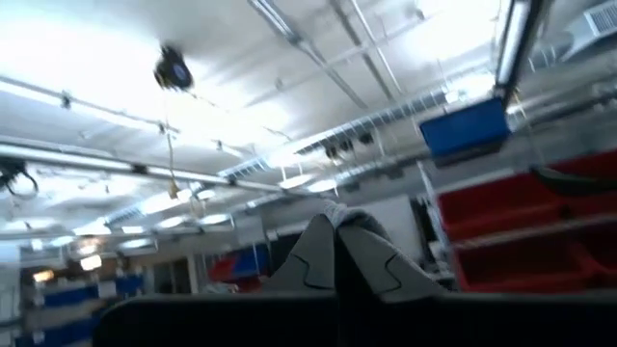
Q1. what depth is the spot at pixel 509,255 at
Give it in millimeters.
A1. Roughly 1749 mm.

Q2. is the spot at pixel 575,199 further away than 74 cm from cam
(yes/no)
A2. Yes

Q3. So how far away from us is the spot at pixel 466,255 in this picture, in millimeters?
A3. 1852 mm from the camera.

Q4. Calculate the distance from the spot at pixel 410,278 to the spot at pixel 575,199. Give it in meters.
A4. Roughly 2.039 m.

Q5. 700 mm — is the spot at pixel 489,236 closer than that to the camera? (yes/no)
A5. No

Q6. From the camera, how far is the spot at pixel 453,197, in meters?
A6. Maybe 2.007 m.

